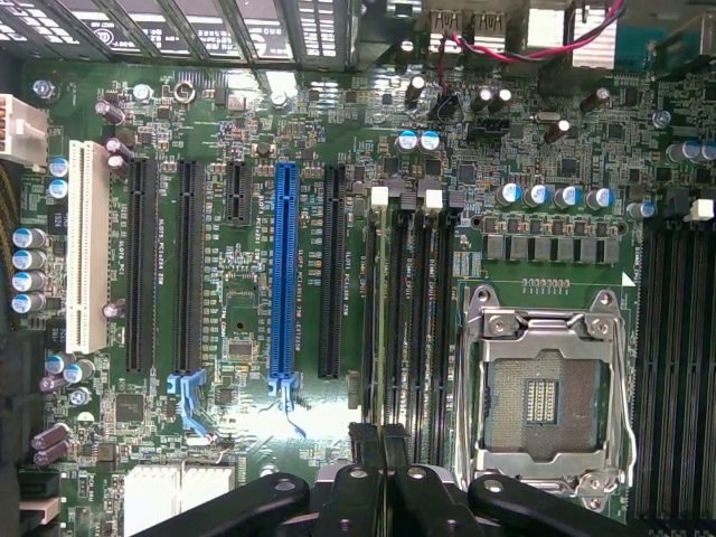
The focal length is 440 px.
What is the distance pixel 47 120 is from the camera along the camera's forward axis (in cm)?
19.0

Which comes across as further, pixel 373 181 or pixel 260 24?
pixel 373 181

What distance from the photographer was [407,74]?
19.7cm

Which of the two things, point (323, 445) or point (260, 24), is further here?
point (323, 445)

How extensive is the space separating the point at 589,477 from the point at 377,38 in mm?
217

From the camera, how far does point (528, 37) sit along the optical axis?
0.556ft

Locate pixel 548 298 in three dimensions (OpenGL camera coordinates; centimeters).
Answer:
(8.8, -1.1, -20.1)

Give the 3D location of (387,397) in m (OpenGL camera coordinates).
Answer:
(0.014, -0.056, -0.199)

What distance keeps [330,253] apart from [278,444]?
90 millimetres

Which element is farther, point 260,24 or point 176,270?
point 176,270

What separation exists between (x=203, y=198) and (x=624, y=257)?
0.194 meters

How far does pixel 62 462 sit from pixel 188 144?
0.503 ft

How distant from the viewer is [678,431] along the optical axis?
204mm

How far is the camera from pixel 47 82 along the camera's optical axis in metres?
0.190

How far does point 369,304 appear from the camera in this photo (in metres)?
0.198

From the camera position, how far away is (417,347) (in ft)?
0.652

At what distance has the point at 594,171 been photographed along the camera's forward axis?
0.201 metres

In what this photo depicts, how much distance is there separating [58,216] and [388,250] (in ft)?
0.474

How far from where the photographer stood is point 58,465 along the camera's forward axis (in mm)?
196

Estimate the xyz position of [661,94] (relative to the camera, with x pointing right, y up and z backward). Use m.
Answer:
(0.141, 0.083, -0.201)

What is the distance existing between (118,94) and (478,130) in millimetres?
158
